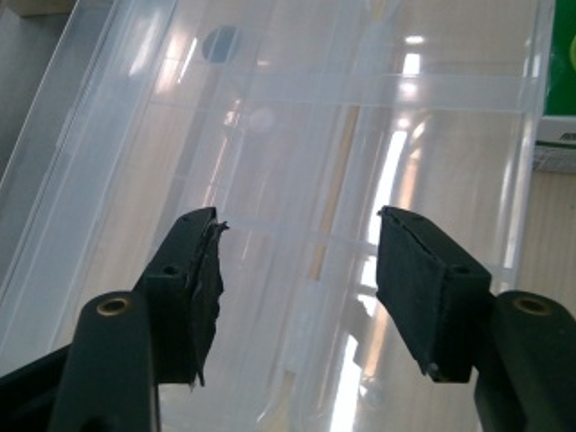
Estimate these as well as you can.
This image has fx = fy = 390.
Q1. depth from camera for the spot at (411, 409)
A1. 27.9 cm

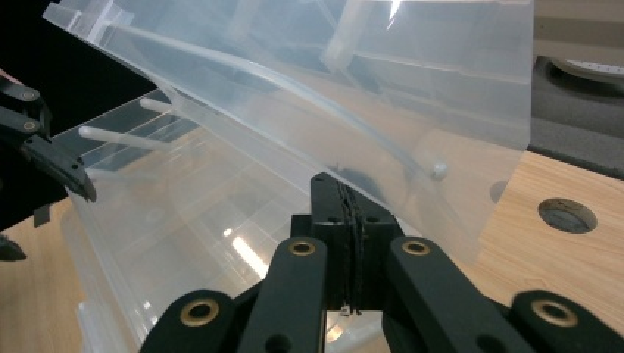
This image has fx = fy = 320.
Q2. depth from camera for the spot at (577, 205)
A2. 34.0 cm

